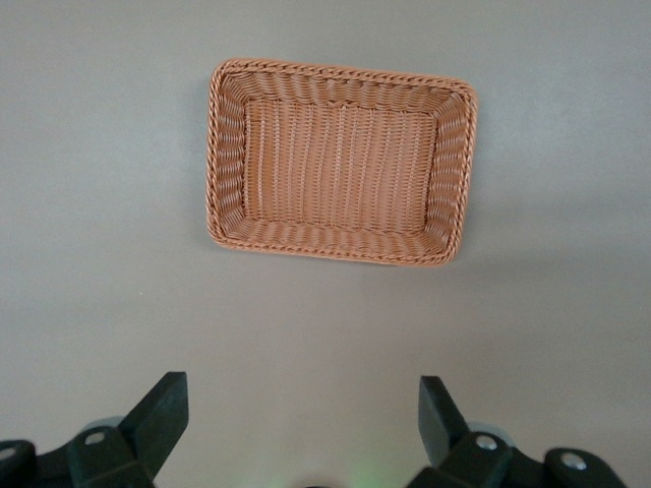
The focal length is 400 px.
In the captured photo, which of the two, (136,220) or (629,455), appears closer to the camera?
(136,220)

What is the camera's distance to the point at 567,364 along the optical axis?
570 mm

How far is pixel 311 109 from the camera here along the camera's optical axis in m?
0.50

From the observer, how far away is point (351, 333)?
56.1 centimetres

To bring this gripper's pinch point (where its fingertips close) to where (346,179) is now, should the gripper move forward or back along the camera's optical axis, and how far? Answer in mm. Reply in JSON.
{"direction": "forward", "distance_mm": 353}

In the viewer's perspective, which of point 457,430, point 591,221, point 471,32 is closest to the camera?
point 457,430

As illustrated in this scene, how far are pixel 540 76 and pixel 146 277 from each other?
1.923 feet

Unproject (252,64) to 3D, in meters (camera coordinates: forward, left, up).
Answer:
(0.447, 0.086, 0.210)

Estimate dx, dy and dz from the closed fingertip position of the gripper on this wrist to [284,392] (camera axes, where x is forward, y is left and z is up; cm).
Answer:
(41.5, 5.5, -15.0)

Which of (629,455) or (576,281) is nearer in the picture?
(576,281)

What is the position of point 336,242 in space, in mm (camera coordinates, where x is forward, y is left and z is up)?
(502, -10, 8)

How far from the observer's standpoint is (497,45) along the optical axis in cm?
49.2

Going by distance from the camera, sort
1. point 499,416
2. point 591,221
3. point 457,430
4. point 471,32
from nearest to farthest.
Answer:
1. point 457,430
2. point 471,32
3. point 591,221
4. point 499,416

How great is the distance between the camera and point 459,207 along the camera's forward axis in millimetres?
467

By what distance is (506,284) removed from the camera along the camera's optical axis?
0.55 meters

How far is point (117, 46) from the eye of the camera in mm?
494

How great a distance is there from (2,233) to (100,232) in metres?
0.14

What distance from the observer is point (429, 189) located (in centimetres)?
51.3

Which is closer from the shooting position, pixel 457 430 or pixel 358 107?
pixel 457 430

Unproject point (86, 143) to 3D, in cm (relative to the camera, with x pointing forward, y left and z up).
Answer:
(51.5, 31.8, 13.8)

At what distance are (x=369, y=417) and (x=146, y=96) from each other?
542mm

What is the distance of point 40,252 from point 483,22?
66.1cm

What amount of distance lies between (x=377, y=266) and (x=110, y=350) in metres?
0.40

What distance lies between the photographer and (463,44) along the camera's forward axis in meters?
0.49

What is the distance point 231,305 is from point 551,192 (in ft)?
1.52

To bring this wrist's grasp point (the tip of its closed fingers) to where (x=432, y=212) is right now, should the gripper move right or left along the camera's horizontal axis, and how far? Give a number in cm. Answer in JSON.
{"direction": "right", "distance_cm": 14.5}

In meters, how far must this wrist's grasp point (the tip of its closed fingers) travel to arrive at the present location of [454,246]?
0.35
